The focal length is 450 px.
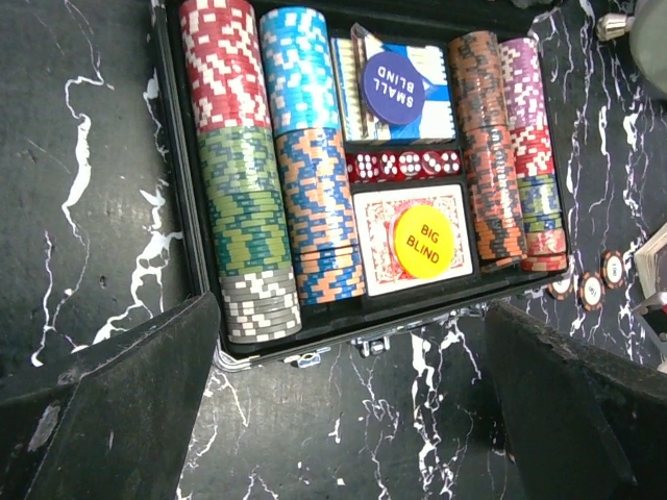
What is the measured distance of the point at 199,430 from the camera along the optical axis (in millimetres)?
261

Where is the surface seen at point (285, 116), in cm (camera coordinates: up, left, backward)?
(7.4, 2.6, -25.0)

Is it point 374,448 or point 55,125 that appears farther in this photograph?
point 374,448

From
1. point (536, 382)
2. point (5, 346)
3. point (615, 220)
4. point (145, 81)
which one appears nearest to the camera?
point (536, 382)

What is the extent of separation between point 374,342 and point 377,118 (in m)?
0.139

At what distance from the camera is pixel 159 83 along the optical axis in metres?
0.246

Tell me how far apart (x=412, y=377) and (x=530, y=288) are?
114mm

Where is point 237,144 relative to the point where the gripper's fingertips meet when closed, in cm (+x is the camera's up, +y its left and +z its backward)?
(7.2, 5.3, -7.9)

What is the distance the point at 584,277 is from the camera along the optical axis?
1.399ft

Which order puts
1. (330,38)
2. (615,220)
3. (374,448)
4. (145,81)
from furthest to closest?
1. (615,220)
2. (374,448)
3. (330,38)
4. (145,81)

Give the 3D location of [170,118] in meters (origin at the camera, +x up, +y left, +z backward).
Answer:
(0.066, 0.082, -0.230)

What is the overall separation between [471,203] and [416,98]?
0.287 feet

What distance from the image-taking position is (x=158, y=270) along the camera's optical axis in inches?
10.02

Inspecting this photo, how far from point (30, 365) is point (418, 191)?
242 mm

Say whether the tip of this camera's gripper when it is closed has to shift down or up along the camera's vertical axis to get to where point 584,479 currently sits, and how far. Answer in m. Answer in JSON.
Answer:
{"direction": "down", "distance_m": 0.024}

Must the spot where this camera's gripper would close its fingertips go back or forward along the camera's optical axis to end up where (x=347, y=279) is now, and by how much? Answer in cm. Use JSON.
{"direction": "forward", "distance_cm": 10.2}

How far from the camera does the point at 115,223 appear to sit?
0.804 feet

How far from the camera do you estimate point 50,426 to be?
7.1cm

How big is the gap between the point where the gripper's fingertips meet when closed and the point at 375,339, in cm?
12.9

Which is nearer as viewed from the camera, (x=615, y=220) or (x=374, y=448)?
(x=374, y=448)

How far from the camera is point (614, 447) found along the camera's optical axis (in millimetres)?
72

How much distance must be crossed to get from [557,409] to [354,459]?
242mm

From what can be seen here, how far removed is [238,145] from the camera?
22.8cm

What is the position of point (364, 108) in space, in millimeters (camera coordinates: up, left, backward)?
(88, -20, -282)

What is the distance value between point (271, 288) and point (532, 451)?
0.151m

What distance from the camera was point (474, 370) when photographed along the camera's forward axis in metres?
0.360
